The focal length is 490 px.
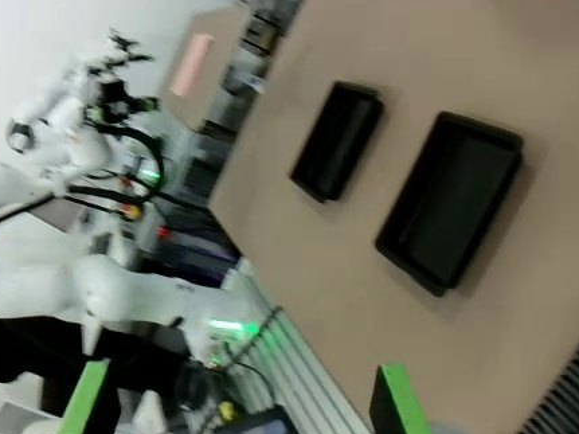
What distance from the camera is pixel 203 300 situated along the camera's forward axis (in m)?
1.083

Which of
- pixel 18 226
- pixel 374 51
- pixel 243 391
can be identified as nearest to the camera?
pixel 374 51

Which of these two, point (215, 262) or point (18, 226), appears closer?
point (215, 262)

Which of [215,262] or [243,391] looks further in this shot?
[215,262]

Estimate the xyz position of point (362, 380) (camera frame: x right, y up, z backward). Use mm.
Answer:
(94, -204, -574)

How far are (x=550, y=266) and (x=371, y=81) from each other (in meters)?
0.454

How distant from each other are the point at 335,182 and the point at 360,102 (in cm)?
14.7

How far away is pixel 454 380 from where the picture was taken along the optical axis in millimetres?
465

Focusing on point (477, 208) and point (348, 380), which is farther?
point (348, 380)

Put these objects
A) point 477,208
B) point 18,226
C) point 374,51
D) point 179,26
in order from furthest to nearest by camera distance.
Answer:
point 179,26 > point 18,226 > point 374,51 > point 477,208

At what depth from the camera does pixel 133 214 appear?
221.2 centimetres

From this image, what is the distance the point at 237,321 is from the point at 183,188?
1.129 metres

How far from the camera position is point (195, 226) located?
2531 mm

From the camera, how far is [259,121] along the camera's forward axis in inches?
42.39

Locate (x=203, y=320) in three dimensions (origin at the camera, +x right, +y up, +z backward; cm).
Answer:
(-19.5, -23.7, -106.9)

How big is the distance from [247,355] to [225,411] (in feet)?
0.458

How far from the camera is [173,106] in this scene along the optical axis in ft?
7.842

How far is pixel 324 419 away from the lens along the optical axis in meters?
0.793

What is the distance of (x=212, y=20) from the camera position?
7.701 feet

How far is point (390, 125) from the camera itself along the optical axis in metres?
0.693

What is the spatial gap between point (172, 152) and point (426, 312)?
181.3cm

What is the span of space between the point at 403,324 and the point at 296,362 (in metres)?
0.416

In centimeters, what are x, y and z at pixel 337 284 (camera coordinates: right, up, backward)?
(7.0, -9.5, -67.8)
